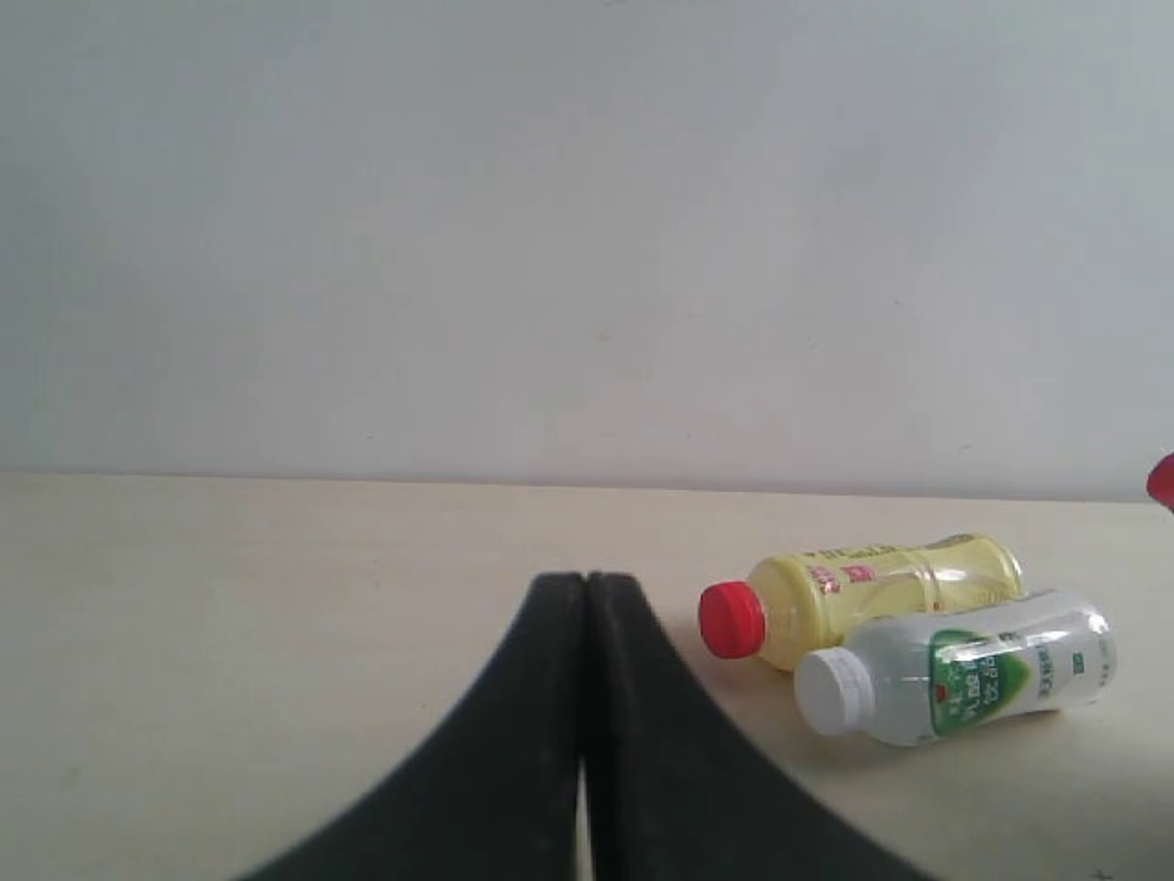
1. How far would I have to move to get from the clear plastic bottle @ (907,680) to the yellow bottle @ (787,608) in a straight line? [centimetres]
7.4 cm
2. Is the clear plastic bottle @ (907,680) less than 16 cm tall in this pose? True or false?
true
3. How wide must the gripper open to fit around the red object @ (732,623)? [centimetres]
3.8 cm
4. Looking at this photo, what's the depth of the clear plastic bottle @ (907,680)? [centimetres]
43.6 cm
